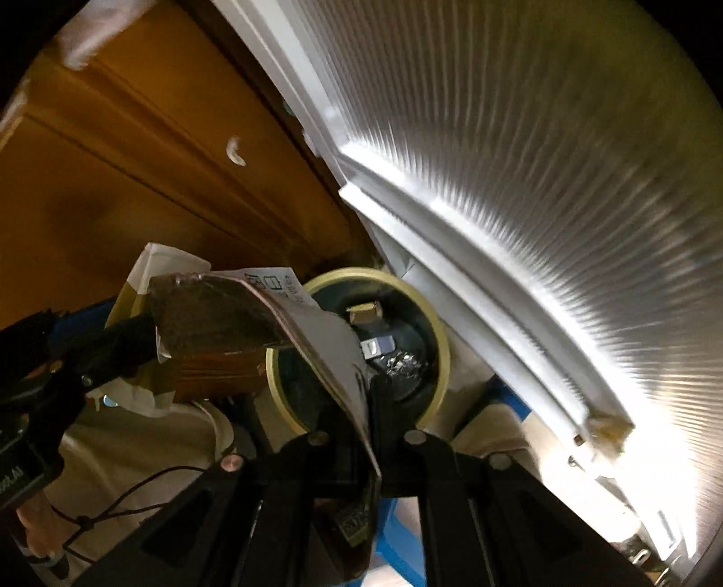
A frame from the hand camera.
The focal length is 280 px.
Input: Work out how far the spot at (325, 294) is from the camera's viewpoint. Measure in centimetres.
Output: About 35.9 centimetres.
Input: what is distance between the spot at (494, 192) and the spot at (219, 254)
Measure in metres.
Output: About 0.238 metres.
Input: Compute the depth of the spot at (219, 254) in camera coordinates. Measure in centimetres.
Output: About 23.4 centimetres.
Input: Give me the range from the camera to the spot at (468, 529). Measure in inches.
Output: About 1.6 inches.
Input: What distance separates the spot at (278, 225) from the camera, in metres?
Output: About 0.259 metres.
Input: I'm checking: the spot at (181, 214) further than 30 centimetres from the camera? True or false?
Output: False.
